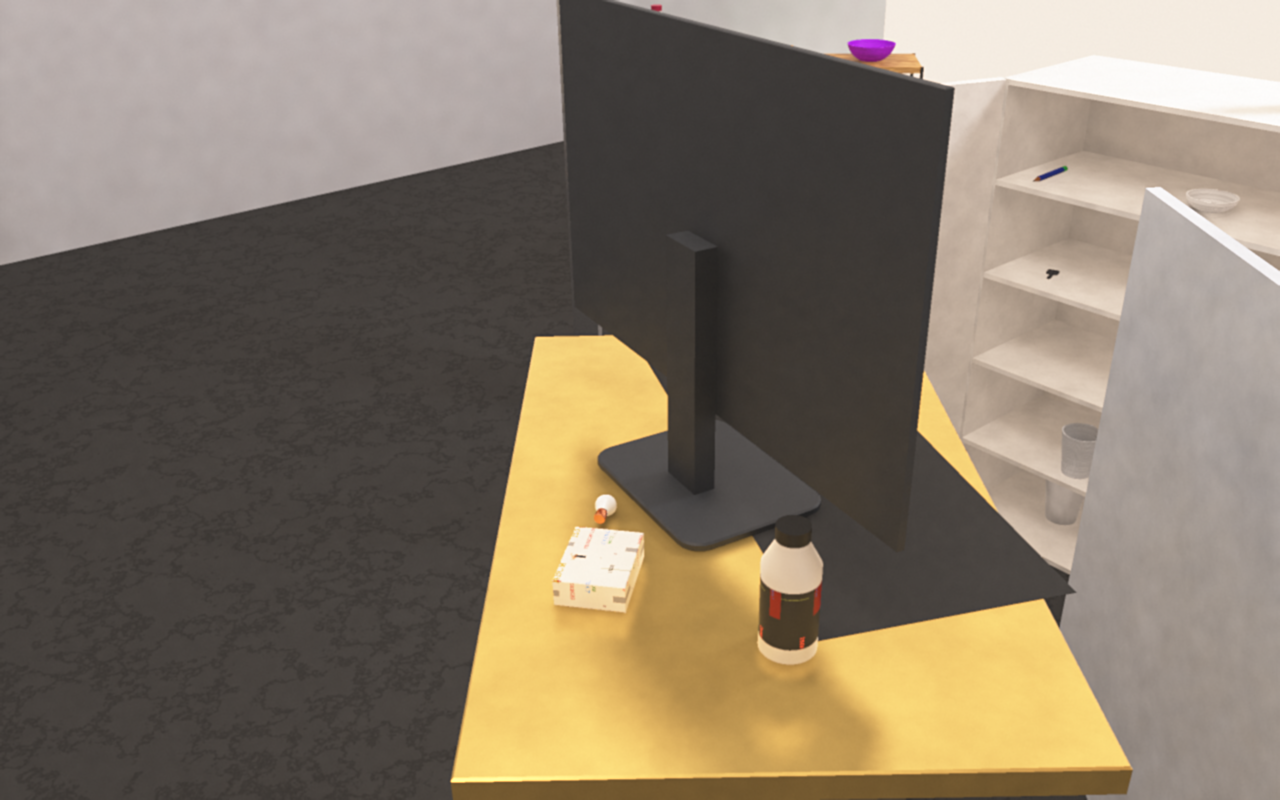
(1) The box at (x=599, y=569) is how far from the camera?
Solution: 1028 mm
(2) The monitor at (x=755, y=264) is how far from the camera?
Solution: 1008 mm
(3) The bottle at (x=790, y=593) is how far from the camera?
Solution: 915 mm
(4) The bulb at (x=604, y=508) is how far from the camera?
Solution: 1141 mm
(5) The surface at (x=524, y=443) is how far from the camera?
Solution: 1296 mm
(6) The surface at (x=712, y=50) is how far from the camera?
Solution: 986 mm
(7) Figure out whether the surface at (x=510, y=363) or the surface at (x=835, y=679) is nearer the camera.
Solution: the surface at (x=835, y=679)
